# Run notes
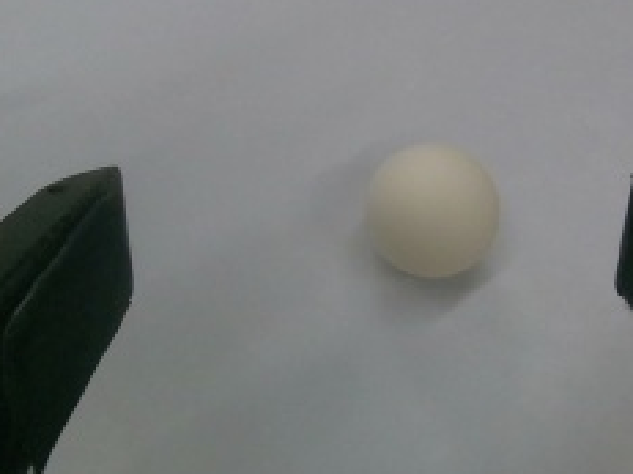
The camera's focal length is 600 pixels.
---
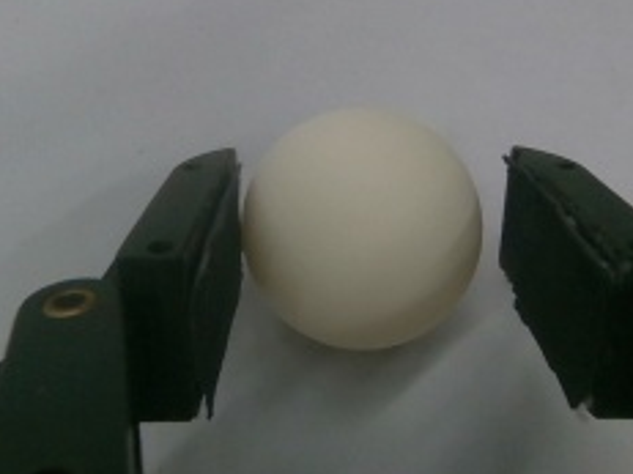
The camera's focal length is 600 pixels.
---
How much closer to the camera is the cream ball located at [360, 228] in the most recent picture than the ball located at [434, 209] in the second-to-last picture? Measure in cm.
8.8 centimetres
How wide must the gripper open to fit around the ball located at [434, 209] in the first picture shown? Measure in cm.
3.8 centimetres
